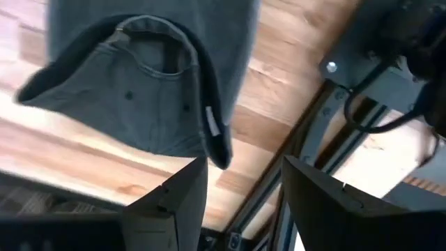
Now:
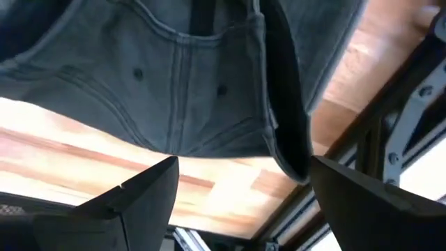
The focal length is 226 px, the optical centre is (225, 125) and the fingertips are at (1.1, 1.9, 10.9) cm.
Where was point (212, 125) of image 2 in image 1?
[180, 133]
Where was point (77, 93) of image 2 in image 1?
[89, 106]
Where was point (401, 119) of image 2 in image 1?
[310, 131]
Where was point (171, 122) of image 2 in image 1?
[151, 129]
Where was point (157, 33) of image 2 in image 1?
[139, 69]
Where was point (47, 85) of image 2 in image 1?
[71, 101]
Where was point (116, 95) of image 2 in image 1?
[115, 109]
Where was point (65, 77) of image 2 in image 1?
[83, 96]
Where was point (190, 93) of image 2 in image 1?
[162, 110]
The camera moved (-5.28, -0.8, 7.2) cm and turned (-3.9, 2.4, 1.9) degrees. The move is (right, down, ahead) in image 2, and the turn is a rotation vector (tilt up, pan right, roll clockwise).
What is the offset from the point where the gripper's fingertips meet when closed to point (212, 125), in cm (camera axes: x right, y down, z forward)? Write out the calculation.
In image 1: (180, 133)
Lens distortion: small
With the camera's turn undone = (180, 133) rotated by (3.9, -2.4, -1.9) degrees = (170, 119)
Shift in x = 170 - 212 = -42 px
Pixels from centre = 170 - 225 = -55 px
Depth = (focal length * move right - pixels from centre * move ahead) / shift = (226 * (-5.28) - (-55) * 7.2) / (-42) = (-1193.28 - (-396)) / (-42) = -797.28 / (-42) = 19.0 cm
Right of the camera = (x - centre x) * depth / focal length = (212 - 225) * 19.0 / 226 = -1.1 cm
Down from the camera = (y - centre y) * depth / focal length = (125 - 125) * 19.0 / 226 = 0.0 cm
From the fingertips = (right, down, depth) - fingertips = (-1.1, 0.0, 19.0) - (1.1, 1.9, 10.9) = (-2.2, -1.9, 8.1) cm
Would the fingertips close on that exact spot? no
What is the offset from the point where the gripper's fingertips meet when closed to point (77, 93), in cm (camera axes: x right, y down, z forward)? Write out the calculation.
In image 1: (89, 106)
Lens distortion: small
With the camera's turn undone = (89, 106) rotated by (3.9, -2.4, -1.9) degrees = (74, 95)
Shift in x = 74 - 77 = -3 px, too small to triangulate
Depth ~ 15.6 cm
Right of the camera ~ -10.4 cm
Down from the camera ~ -2.3 cm
From the fingertips = (right, down, depth) - fingertips = (-10.4, -2.3, 15.6) - (1.1, 1.9, 10.9) = (-11.5, -4.2, 4.7) cm
Would the fingertips close on that exact spot? no
